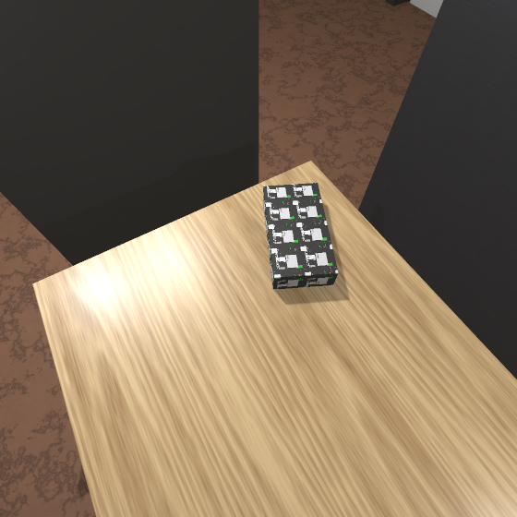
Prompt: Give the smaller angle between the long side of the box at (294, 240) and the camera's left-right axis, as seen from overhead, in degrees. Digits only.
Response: 85

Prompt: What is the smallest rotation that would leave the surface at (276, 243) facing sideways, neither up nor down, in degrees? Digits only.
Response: 90

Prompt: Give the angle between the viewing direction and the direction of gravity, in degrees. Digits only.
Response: 30

